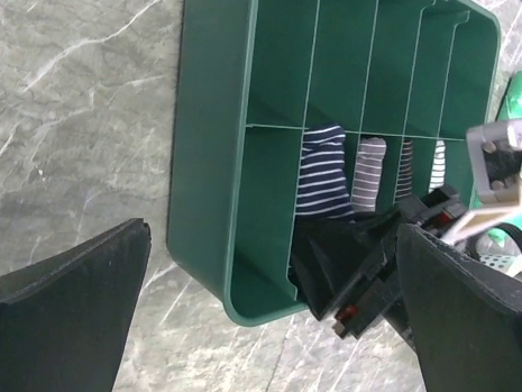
From this vantage point, how far off is the green tray at pixel (311, 27)?
[a] 8.3 centimeters
[b] 4.6 centimeters
[c] 26.4 centimeters
[d] 14.8 centimeters
c
Right or left: which way to slide the gripper toward the green tray at pixel (311, 27)?
[a] left
[b] right
b
